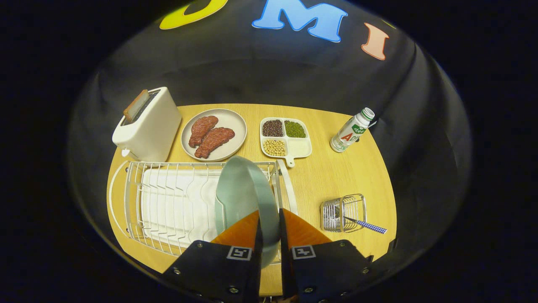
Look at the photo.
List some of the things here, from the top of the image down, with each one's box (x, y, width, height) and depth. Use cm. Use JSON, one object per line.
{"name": "white green bottle", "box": [330, 107, 44, 45], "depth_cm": 34.6}
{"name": "white round plate", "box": [181, 109, 66, 53], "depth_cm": 41.8}
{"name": "brown meat steak", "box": [189, 116, 30, 32], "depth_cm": 37.5}
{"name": "white divided dish", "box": [260, 117, 52, 50], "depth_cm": 40.1}
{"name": "brown meat steak", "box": [195, 128, 40, 31], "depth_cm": 37.1}
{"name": "metal wire basket", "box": [320, 194, 47, 39], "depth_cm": 26.9}

